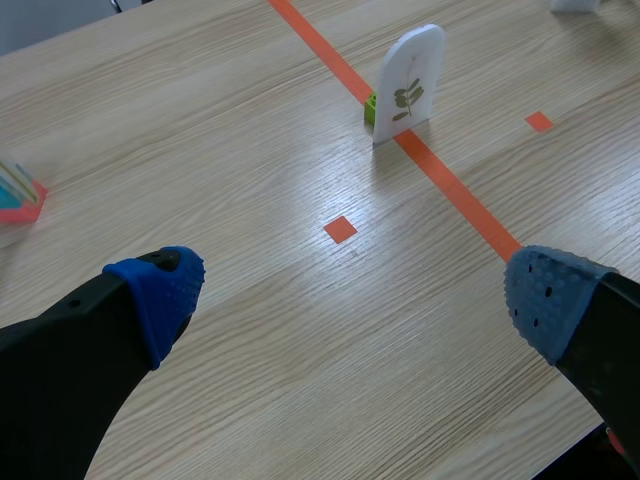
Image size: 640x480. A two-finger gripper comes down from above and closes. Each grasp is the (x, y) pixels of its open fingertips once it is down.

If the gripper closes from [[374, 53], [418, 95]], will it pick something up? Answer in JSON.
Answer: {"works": true}

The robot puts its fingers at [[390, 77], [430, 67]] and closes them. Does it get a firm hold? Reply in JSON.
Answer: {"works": false, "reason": "too_narrow"}

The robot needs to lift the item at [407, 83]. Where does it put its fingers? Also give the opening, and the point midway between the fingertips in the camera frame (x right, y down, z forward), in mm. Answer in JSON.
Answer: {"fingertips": [[366, 82], [453, 62]], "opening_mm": 72, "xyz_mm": [68, -137, 304]}

